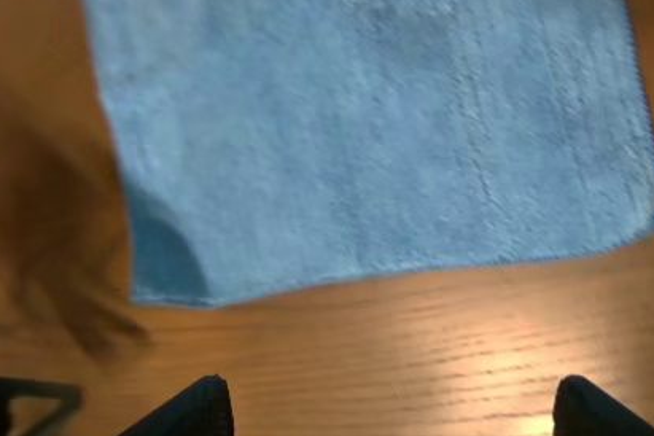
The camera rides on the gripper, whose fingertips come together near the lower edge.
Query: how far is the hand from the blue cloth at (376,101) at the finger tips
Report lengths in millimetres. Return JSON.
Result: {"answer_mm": 187}
